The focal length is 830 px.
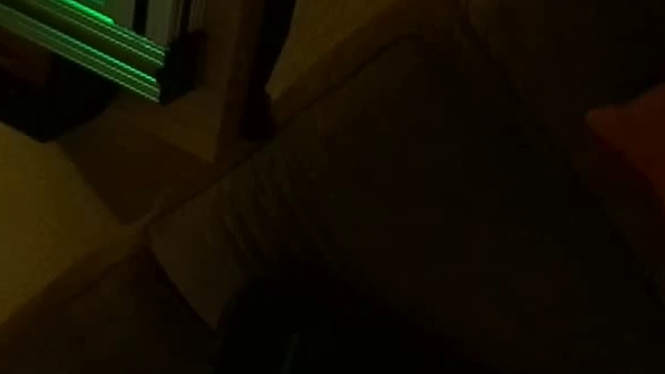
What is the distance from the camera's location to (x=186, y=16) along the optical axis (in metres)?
0.497

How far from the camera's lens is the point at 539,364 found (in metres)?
0.930

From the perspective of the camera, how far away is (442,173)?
88.2cm

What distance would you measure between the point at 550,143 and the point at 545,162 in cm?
2.0

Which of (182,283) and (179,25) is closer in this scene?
(179,25)

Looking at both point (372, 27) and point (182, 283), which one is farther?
point (182, 283)

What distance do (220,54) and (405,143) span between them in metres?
0.392

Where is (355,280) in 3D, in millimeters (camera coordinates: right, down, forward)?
(28, 113, 995)

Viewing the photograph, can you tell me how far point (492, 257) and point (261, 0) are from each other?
483 mm

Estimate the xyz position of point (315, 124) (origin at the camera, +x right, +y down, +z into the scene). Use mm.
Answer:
(-17, -69, 941)

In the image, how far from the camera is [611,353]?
885mm

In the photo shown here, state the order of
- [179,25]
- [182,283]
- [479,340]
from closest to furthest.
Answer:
[179,25]
[479,340]
[182,283]

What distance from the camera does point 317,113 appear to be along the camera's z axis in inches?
36.86

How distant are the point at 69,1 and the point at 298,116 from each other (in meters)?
0.468

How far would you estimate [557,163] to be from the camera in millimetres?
833

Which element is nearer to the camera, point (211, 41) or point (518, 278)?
point (211, 41)

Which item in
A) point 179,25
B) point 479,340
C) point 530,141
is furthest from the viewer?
point 479,340

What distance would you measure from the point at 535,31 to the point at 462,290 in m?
0.300

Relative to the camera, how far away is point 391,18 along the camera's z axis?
0.862 metres

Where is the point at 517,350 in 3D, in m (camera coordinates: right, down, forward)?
(0.214, 0.189, 0.937)

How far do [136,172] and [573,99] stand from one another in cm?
107.4

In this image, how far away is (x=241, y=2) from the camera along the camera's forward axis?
50.3cm

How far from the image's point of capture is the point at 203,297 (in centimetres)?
114.3
